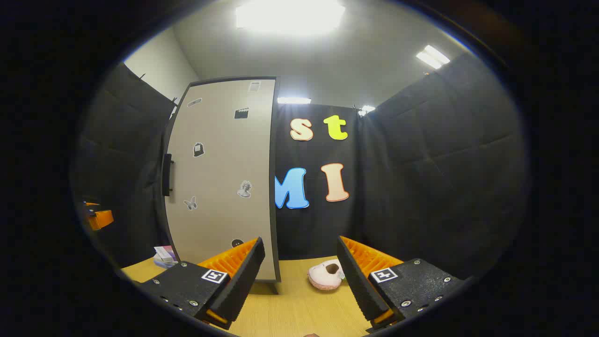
Is pixel 254,78 or is pixel 357,279 the farther one from the camera?
Pixel 254,78
Which of these is closer to the viewer: pixel 306,277 or pixel 199,200?
Pixel 199,200
Is pixel 215,192 out past 30 inches from the camera? (Y/N)
N
What's the depth to pixel 352,251?
Roughly 4.6 inches
Is it more than 20 inches from the camera to pixel 319,133? (Y/N)
Y
Can you estimate how far pixel 352,251 is from pixel 254,78?
Roughly 24.2 inches
